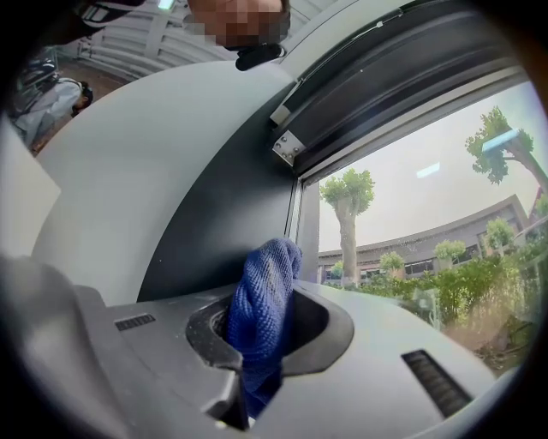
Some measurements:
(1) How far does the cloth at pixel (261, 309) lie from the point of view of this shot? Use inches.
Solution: 2.4 inches.
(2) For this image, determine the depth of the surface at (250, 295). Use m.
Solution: 0.067 meters.
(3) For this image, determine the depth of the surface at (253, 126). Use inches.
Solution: 7.2 inches.
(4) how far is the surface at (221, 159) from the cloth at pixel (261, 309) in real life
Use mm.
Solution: 144 millimeters.
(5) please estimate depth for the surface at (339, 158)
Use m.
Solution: 0.160 meters.
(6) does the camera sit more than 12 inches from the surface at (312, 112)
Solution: Nope.
